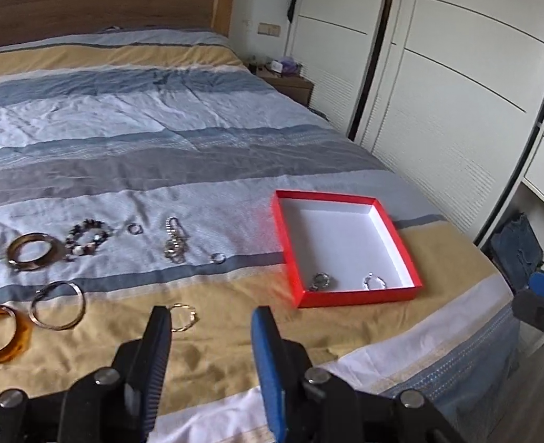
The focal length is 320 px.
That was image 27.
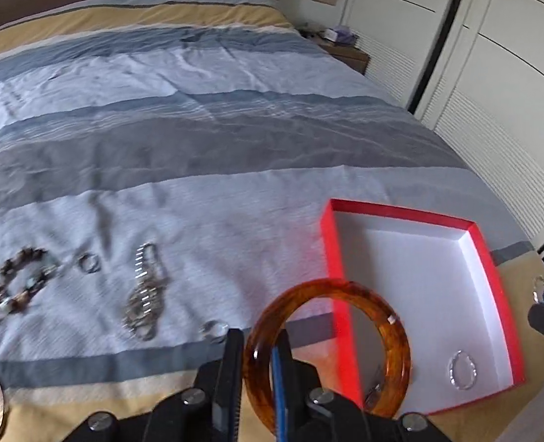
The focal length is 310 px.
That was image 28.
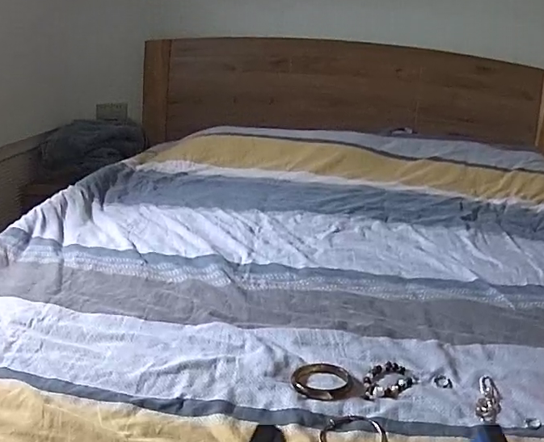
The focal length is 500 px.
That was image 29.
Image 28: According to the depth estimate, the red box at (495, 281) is 274mm from the camera.
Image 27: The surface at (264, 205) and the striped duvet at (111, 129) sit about 443mm from each other.
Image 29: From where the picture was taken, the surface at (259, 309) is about 770mm away.
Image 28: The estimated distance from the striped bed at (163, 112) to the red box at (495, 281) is 508mm.
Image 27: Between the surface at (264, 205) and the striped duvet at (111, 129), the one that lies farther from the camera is the striped duvet at (111, 129).
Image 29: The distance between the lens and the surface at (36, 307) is 754mm.
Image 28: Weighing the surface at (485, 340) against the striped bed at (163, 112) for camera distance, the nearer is the surface at (485, 340).
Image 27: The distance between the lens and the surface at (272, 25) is 1967mm.
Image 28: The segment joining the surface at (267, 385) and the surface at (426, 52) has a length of 1605mm.
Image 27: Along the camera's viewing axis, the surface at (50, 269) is 344mm out.
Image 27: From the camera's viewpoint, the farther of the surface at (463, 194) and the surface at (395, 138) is the surface at (395, 138).
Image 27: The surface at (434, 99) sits 1278mm from the camera.
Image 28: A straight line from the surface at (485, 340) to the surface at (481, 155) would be 1106mm long.
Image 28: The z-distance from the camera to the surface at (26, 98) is 454mm.
